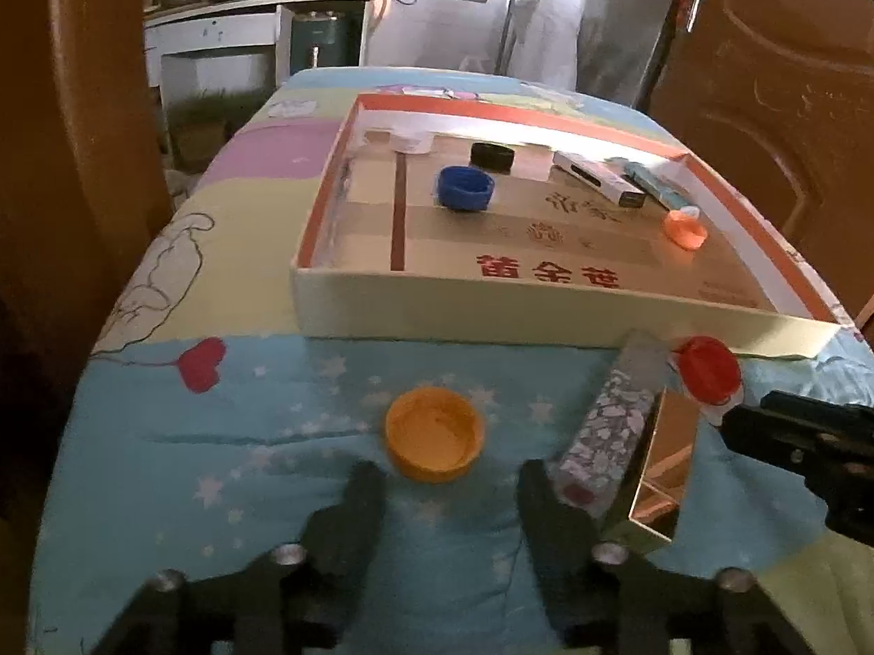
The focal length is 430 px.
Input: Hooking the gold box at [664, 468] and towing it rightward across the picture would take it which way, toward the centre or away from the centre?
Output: away from the centre
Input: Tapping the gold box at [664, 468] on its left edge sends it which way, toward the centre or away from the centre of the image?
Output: away from the centre
